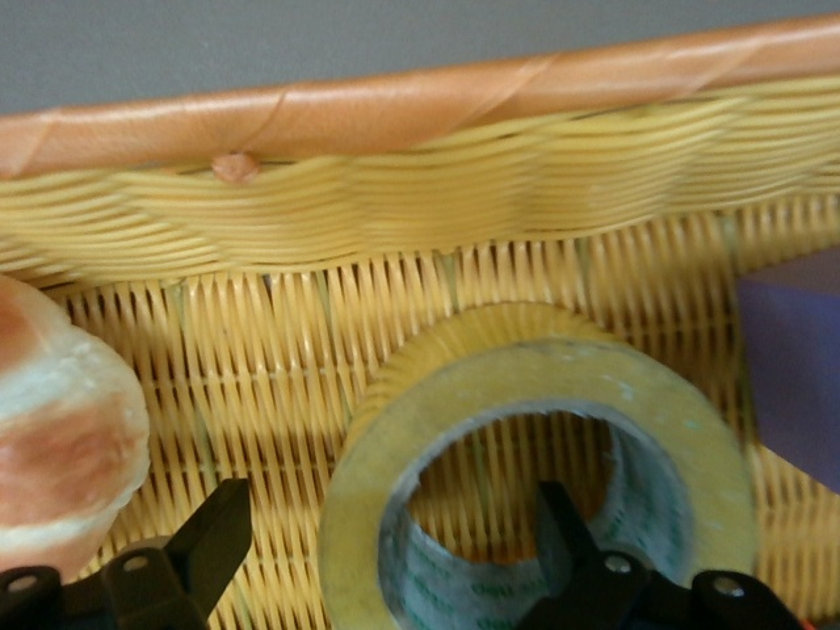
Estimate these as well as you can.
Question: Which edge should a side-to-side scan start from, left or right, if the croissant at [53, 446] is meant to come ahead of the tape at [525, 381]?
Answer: left

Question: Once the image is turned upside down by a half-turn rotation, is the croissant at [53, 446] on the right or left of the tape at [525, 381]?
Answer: right

